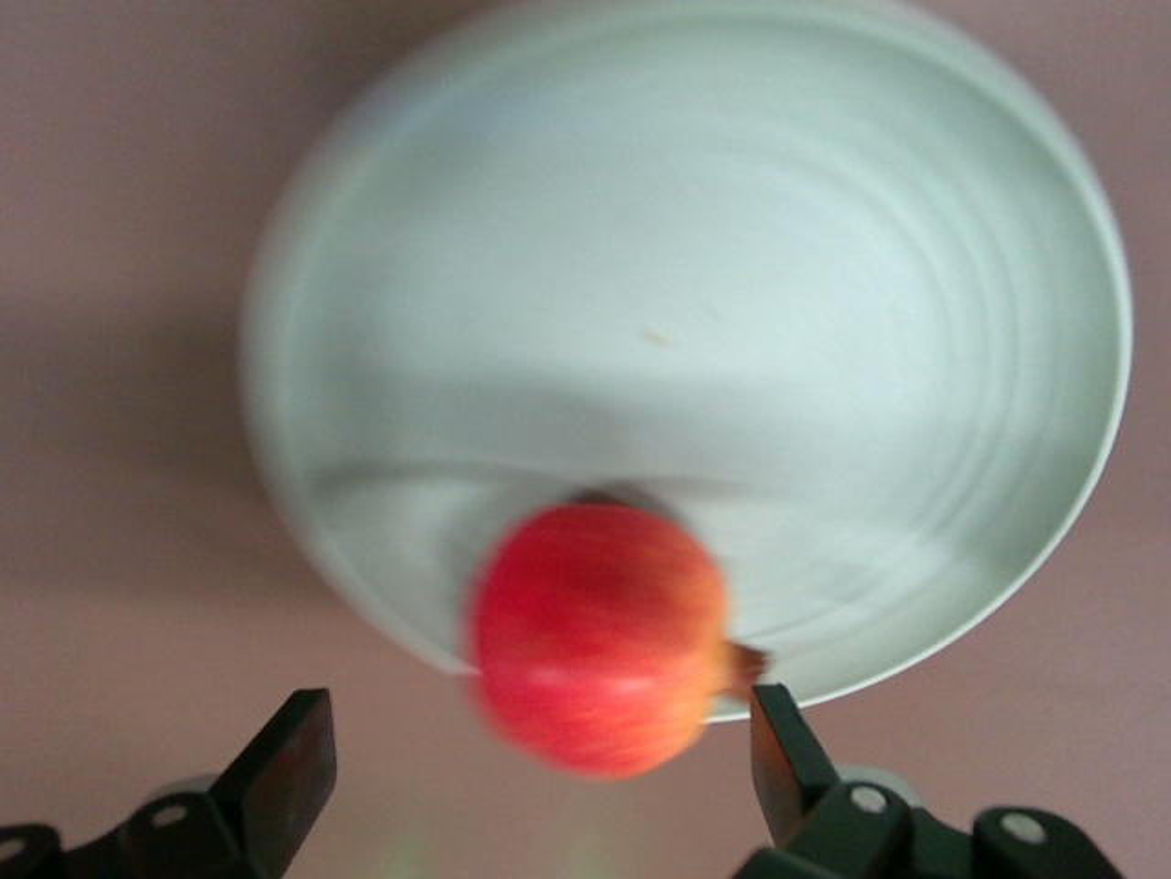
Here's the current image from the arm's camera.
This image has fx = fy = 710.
Tell me how wide the pomegranate is. I need it in millimeters. Answer: Probably around 76 mm.
